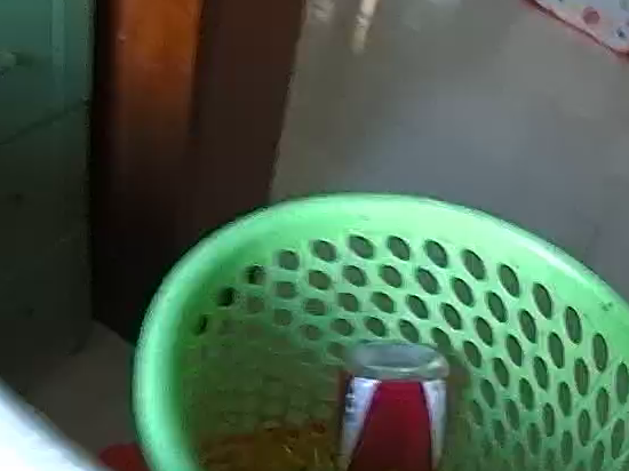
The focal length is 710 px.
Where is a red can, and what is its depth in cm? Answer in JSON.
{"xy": [397, 385], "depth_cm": 38.7}
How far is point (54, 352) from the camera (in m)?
1.134
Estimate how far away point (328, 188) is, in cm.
175.2
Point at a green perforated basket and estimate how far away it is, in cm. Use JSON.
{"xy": [574, 416], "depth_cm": 38.4}
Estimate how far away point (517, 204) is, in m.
1.844
